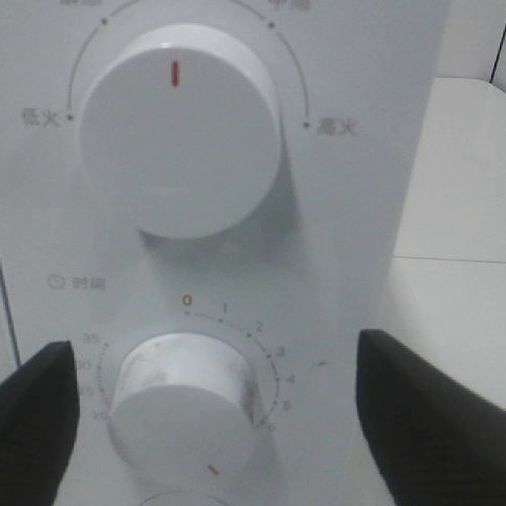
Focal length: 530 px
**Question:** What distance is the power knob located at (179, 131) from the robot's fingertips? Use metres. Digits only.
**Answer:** 0.057

